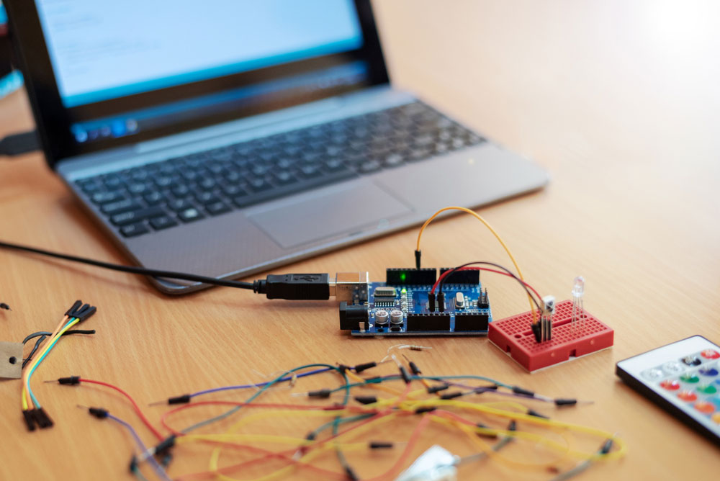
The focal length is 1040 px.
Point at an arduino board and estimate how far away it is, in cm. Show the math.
Position in the image: (416, 308)
Opposite edges: (340, 312), (488, 301)
Size in the image = √((488 − 340)² + (312 − 301)²) = 148 px
Actual size ≈ 7.0 cm
Depth = focal length × actual size / size in the image = 1040 × 7.0 / 148 = 49.2 cm
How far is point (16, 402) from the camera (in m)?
0.455
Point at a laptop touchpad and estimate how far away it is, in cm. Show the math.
Position in the image: (328, 214)
Opposite edges: (256, 224), (406, 205)
Size in the image = √((406 − 256)² + (224 − 205)²) = 151 px
Actual size ≈ 8.2 cm
Depth = focal length × actual size / size in the image = 1040 × 8.2 / 151 = 56.5 cm
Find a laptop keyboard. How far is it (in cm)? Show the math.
Position in the image: (271, 168)
Opposite edges: (93, 202), (479, 136)
Size in the image = √((479 − 93)² + (202 − 136)²) = 392 px
Actual size ≈ 22.8 cm
Depth = focal length × actual size / size in the image = 1040 × 22.8 / 392 = 60.5 cm
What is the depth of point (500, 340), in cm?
47.3
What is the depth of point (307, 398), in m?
0.450
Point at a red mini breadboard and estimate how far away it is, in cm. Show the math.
Position in the image: (559, 342)
Opposite edges: (490, 340), (613, 335)
Size in the image = √((613 − 490)² + (340 − 335)²) = 123 px
Actual size ≈ 5.5 cm
Depth = focal length × actual size / size in the image = 1040 × 5.5 / 123 = 46.5 cm
